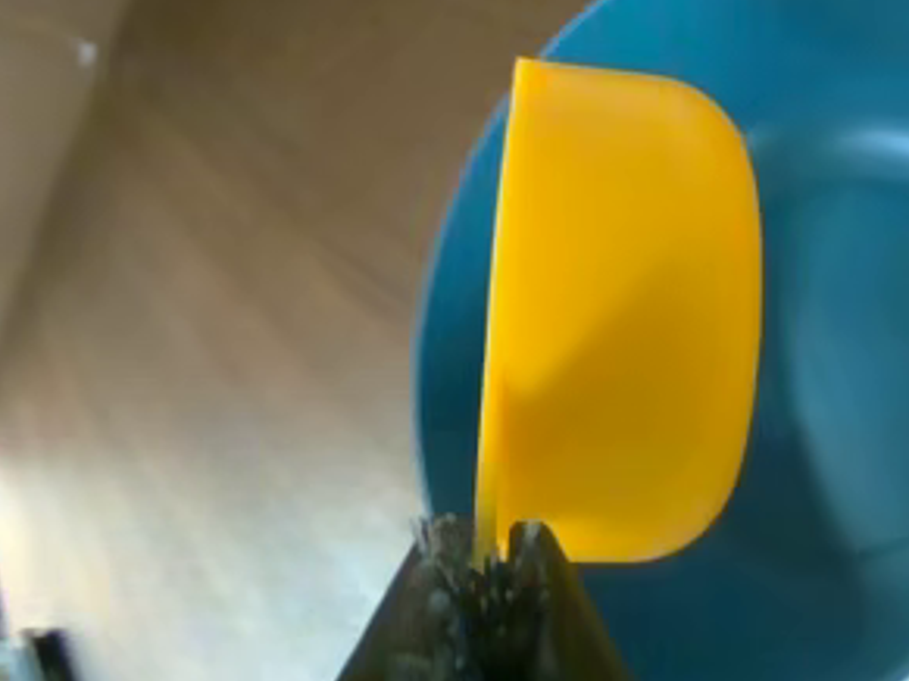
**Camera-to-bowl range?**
23.4 cm

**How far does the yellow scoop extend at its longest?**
5.5 cm

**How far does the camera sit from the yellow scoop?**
10.6 cm

